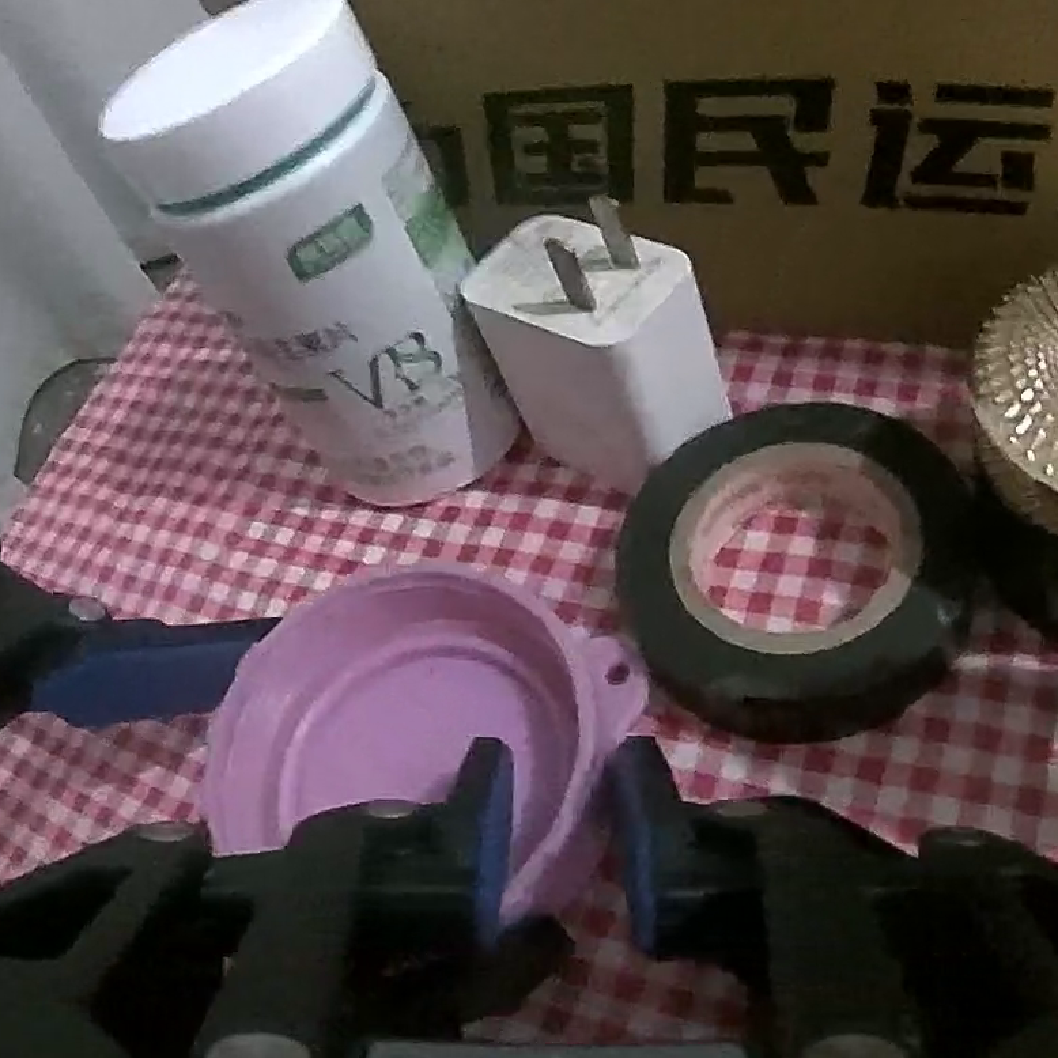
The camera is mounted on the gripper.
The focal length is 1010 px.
The white jar narrower than 10 cm? (yes/no)
yes
Is the 3.8 cm finger gap too small to fit the tape roll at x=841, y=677? (yes/no)
yes
Where is the tape roll vertically in the frame compared to the white jar, up or down?
down
quick one: does the white jar move right or left to get to the tape roll?
right
